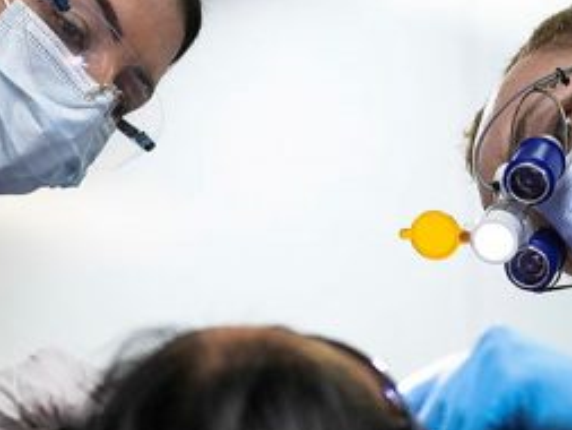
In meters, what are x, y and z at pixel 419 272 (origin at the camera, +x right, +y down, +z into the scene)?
(0.27, 0.12, 3.68)

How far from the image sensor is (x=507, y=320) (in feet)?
11.6

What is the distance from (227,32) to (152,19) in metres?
2.03

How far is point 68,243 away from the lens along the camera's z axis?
422 centimetres

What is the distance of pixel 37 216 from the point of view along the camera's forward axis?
4.29 m

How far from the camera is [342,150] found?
12.8 feet

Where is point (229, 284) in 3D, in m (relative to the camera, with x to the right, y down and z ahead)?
(-0.12, 0.15, 3.98)

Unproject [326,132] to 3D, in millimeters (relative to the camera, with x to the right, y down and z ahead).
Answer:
(89, -180, 3928)

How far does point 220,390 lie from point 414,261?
2623 millimetres

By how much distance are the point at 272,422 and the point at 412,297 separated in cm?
262

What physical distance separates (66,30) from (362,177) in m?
1.77

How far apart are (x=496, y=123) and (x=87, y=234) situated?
233cm

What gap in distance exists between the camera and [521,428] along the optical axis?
1.21m

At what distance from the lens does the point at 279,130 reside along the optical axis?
4.01m

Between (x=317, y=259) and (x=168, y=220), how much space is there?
0.43 meters

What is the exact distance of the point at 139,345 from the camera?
1.27m

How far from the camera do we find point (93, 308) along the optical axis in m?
4.13

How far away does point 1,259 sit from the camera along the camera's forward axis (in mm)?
4310
